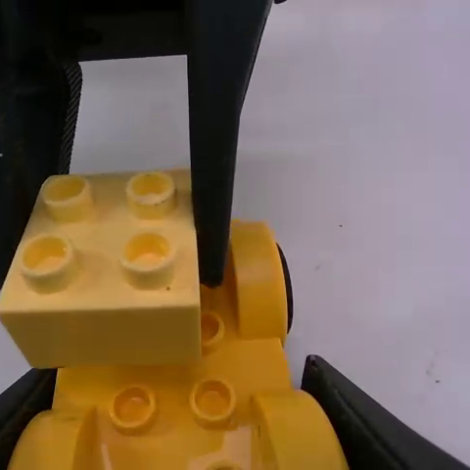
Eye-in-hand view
tool tip to the dark wheel at <289, 291> = 35 mm
